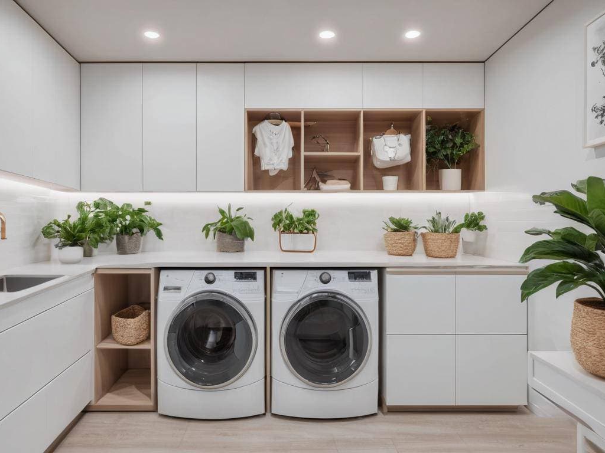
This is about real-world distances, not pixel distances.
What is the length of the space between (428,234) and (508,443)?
127 cm

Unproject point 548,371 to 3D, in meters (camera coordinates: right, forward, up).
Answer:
(0.87, 1.33, -0.52)

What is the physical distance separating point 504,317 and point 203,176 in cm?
219

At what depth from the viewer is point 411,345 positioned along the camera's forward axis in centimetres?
221

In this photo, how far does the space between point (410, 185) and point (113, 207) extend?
2.30m

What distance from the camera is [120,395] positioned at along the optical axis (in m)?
2.15

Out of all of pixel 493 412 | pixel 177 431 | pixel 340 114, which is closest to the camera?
pixel 177 431

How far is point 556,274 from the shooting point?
4.05ft

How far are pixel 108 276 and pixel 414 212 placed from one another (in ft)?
7.78

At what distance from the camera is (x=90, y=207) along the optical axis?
2.50 meters

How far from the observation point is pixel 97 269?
2.07 meters

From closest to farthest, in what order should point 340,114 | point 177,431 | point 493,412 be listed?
point 177,431
point 493,412
point 340,114

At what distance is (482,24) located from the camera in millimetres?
2210

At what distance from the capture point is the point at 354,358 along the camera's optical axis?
7.01 feet

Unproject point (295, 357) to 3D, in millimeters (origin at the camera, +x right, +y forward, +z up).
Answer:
(-49, 2089, -785)

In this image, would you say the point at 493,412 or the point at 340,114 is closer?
the point at 493,412

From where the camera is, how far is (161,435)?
1886mm

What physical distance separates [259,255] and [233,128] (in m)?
0.96

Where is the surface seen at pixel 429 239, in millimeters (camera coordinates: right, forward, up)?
(882, 2539, -94)

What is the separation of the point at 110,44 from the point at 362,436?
291 cm

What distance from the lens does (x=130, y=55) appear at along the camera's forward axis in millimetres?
2381

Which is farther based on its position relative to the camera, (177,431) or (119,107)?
(119,107)

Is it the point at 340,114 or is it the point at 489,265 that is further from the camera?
the point at 340,114
